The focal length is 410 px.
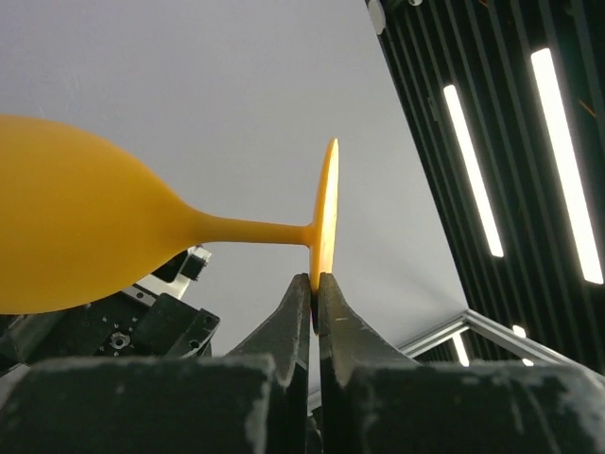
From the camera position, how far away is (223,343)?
896mm

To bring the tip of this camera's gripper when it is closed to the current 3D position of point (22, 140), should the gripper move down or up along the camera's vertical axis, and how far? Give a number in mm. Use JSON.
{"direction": "up", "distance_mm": 46}

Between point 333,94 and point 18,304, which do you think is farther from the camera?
point 333,94

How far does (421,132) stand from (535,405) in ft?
9.770

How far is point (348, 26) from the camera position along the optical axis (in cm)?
86.0

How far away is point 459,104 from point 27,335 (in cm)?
248.2

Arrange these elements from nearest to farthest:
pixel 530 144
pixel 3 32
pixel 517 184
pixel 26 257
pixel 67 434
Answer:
pixel 67 434 → pixel 26 257 → pixel 3 32 → pixel 530 144 → pixel 517 184

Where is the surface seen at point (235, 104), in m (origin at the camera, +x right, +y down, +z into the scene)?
(-0.134, -0.248, 0.834)

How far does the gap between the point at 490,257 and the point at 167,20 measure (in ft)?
8.211

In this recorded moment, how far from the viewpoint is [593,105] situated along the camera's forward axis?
164.9 centimetres

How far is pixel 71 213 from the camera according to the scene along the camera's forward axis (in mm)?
126

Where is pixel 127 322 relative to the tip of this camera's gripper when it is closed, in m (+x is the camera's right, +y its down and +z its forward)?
(-0.159, 0.065, 0.217)

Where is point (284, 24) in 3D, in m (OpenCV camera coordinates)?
(-0.037, -0.413, 0.834)

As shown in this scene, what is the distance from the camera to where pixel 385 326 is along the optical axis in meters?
0.959

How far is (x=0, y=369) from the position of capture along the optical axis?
0.658 metres

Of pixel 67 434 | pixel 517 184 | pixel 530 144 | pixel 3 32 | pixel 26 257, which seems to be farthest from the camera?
pixel 517 184

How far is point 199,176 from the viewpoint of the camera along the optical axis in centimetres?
83.7

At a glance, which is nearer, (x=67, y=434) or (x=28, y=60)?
(x=67, y=434)

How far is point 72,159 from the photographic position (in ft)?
0.432

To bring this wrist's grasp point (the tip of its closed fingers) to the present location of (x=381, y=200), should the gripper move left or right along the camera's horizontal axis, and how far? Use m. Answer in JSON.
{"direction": "right", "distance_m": 0.174}

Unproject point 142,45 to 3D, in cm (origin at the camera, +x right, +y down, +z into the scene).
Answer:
(-30.3, -34.4, 78.8)

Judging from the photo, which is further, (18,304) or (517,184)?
(517,184)

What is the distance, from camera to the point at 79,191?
0.421 feet

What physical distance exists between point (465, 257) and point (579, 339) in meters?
0.921

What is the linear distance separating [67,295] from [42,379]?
11.3cm

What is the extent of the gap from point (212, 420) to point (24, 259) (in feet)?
0.392

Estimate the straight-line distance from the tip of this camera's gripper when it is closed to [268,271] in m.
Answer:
0.753
